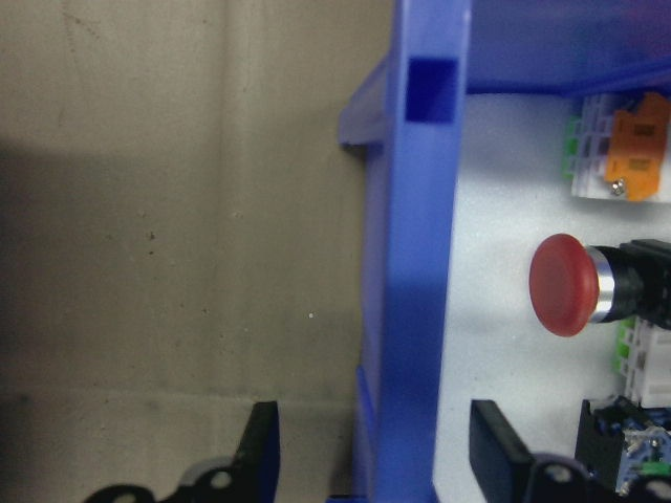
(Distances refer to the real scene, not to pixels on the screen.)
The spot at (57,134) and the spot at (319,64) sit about 4 inches from each other.
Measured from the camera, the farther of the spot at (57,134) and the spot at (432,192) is the spot at (57,134).
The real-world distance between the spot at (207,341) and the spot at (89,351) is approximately 2 inches.
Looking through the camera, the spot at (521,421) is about 9 inches away.
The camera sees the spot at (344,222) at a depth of 8 inches.
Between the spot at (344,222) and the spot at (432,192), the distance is 5 inches.
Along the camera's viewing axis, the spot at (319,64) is 8 inches out.
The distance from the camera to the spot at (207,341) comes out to 9 inches.
